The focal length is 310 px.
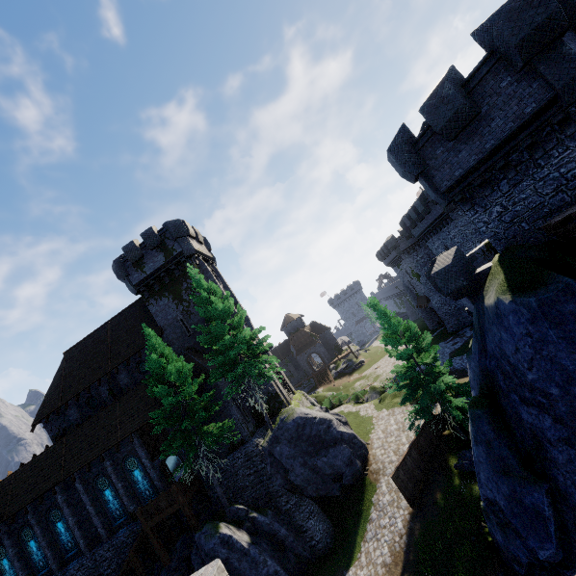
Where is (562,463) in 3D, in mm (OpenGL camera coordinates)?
(8864, -5709, -9994)

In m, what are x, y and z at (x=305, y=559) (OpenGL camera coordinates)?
(1.14, -17.77, -19.83)

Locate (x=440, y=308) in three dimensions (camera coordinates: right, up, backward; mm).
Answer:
(23126, -3216, -47080)

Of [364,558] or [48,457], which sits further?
[48,457]

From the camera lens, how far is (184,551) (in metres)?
21.7

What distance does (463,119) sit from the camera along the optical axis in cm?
1164

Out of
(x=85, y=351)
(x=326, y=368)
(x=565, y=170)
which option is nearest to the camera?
(x=565, y=170)

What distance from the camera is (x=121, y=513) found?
2416 centimetres

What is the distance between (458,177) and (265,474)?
21959 mm

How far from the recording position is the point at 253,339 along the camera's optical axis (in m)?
22.4

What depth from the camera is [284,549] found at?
64.3 ft

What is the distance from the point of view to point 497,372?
12.7 metres

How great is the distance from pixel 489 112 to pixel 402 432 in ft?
69.6

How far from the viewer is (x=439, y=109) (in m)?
12.0

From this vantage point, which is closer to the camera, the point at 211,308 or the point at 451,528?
the point at 451,528

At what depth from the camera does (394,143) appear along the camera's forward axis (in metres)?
14.2

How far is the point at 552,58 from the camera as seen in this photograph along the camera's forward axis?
955 cm

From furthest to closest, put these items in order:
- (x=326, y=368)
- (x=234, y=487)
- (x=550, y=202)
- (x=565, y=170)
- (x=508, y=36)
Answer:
(x=326, y=368)
(x=234, y=487)
(x=550, y=202)
(x=565, y=170)
(x=508, y=36)

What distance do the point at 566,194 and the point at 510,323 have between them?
16.0ft

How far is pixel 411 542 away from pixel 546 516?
26.0 feet

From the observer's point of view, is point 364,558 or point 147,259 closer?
point 364,558

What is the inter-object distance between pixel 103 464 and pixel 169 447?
9.80 meters

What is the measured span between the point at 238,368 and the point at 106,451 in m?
14.5
